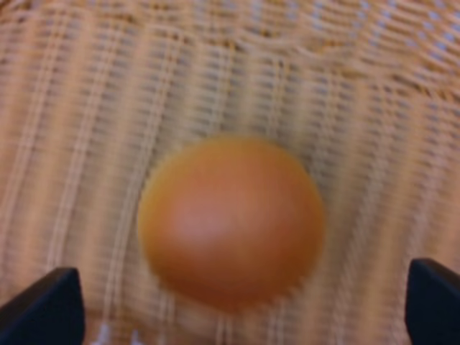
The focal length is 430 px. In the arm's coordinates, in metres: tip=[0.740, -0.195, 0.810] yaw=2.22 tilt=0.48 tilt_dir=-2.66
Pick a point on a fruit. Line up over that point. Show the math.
Fruit: pixel (230, 219)
Going straight down, the gripper lands at: (225, 257)
Gap right in the picture ≈ -0.002 m
Gap up in the picture ≈ 0.018 m
Picture right, in the arm's axes = (cos(yaw), sin(yaw)) = (cos(2.22), sin(2.22)) = (-0.605, 0.797)
Picture up, in the arm's axes = (-sin(yaw), cos(yaw)) = (-0.797, -0.605)
Move = gap right * picture right + gap up * picture up = -0.002 * (-0.605, 0.797) + 0.018 * (-0.797, -0.605) = (-0.013, -0.012) m
Goal = tip + move = (0.740, -0.195) + (-0.013, -0.012) = (0.727, -0.207) m
Distance to move = sqrt((-0.013)^2 + (-0.012)^2) = 0.018 m
Lined up to begin with (within 0.02 m)? 0.018 < 0.02, so yes
